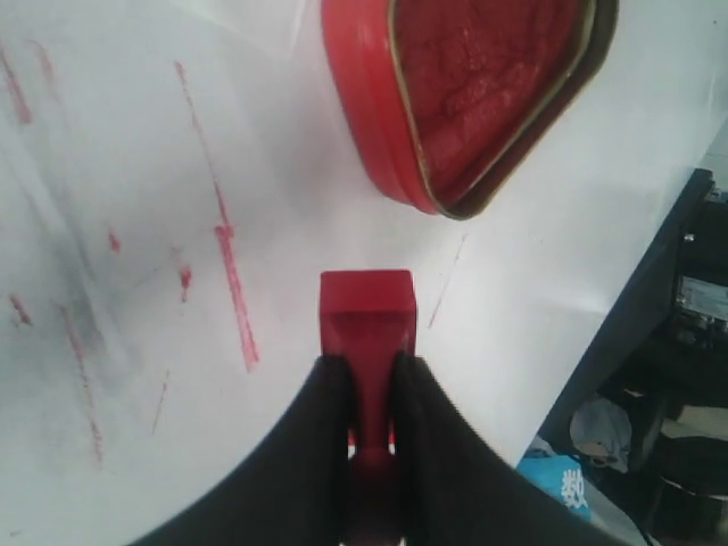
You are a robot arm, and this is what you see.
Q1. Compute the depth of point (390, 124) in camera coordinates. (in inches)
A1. 5.4 inches.

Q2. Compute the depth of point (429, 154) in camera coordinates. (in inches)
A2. 6.5 inches.

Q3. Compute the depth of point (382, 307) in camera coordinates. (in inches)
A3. 4.5 inches.

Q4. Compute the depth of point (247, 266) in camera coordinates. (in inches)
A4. 5.3 inches.

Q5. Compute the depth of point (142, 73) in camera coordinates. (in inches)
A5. 4.2 inches.

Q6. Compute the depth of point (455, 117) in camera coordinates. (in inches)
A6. 6.7 inches.

